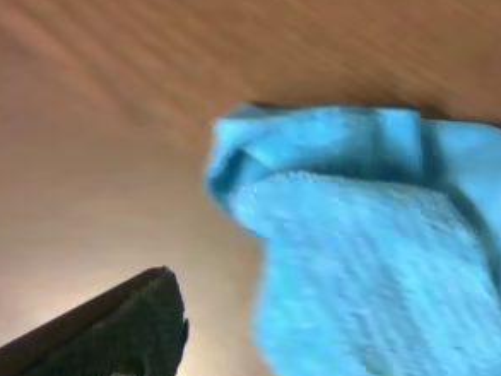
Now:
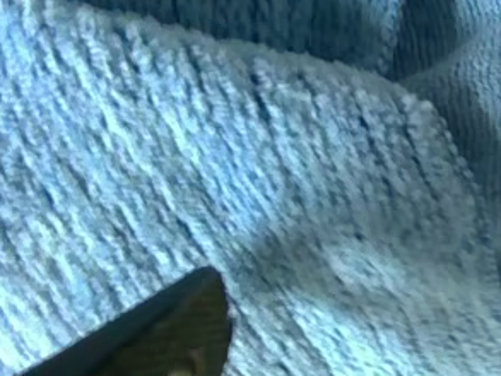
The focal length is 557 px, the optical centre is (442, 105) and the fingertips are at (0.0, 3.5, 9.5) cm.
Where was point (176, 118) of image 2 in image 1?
[361, 209]
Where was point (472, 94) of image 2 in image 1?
[459, 188]
